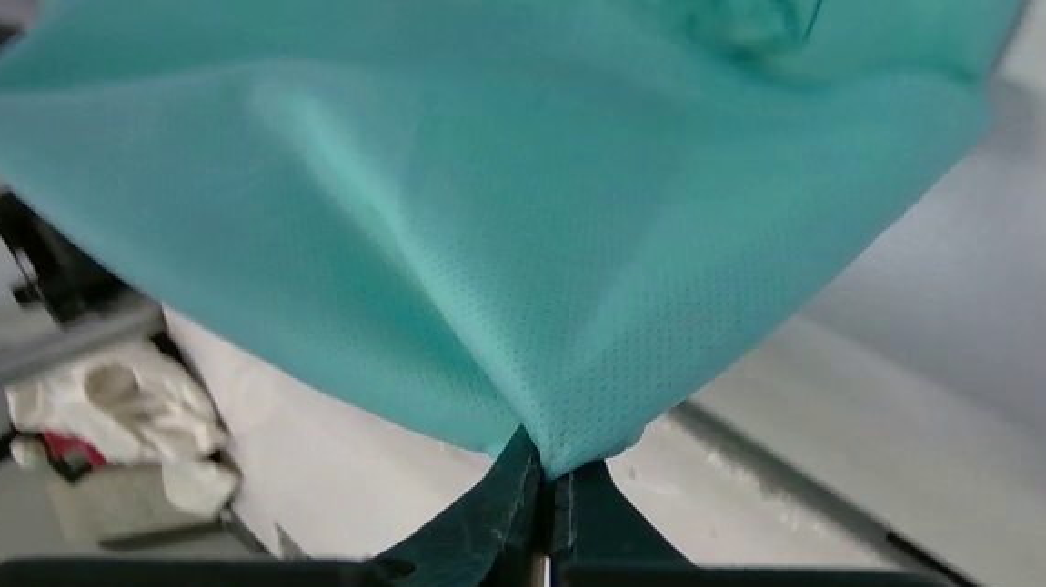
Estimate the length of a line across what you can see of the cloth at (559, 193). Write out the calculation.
Actual size: about 22.7 cm
Opposite edges: (19, 193), (921, 193)
Size in the image = 921 - 19 = 902 px
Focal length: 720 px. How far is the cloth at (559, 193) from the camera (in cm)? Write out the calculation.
Depth = focal length * actual size / size in the image = 720 * 22.7 / 902 = 18.1 cm
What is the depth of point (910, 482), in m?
0.260
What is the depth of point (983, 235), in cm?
20.8
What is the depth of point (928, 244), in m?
0.220
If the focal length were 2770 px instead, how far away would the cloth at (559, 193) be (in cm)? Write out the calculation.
Depth = focal length * actual size / size in the image = 2770 * 22.7 / 902 = 69.7 cm
